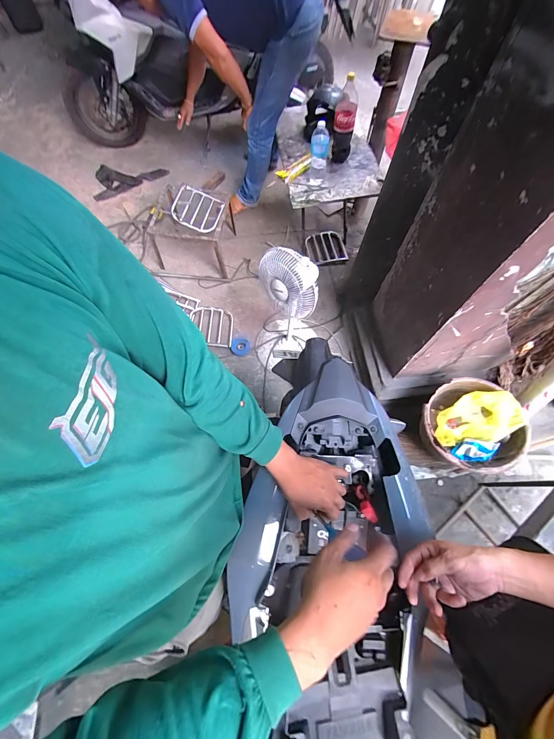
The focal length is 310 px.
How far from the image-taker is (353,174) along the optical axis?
5.074 feet

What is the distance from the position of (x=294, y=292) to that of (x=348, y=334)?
65.6 cm

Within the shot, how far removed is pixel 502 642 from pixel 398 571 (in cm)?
20.3

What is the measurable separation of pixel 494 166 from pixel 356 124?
4.085 ft

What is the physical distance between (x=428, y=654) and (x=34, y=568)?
981 millimetres

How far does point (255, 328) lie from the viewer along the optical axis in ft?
5.53

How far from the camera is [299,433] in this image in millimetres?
585

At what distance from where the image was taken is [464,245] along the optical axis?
87.5 centimetres

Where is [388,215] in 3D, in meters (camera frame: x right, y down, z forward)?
(0.456, -0.630, 1.274)

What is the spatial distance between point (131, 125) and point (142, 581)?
2786 mm

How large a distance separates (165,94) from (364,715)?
9.182ft

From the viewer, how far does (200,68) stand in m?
1.72

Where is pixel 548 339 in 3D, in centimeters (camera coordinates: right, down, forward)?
(107.8, -11.9, 125.9)

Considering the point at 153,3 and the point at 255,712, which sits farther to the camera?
the point at 153,3

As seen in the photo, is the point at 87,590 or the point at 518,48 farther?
the point at 518,48

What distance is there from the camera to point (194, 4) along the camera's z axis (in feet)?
4.09

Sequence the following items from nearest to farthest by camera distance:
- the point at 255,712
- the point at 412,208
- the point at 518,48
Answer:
the point at 255,712
the point at 518,48
the point at 412,208

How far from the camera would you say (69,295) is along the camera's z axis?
8.53 inches

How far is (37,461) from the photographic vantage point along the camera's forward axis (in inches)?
7.26

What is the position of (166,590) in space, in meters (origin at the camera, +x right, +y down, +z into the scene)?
(-0.108, 0.215, 0.299)

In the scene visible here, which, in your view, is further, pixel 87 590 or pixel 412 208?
pixel 412 208

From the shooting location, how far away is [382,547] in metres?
0.39

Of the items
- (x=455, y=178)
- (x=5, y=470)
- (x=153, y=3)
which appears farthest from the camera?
(x=153, y=3)
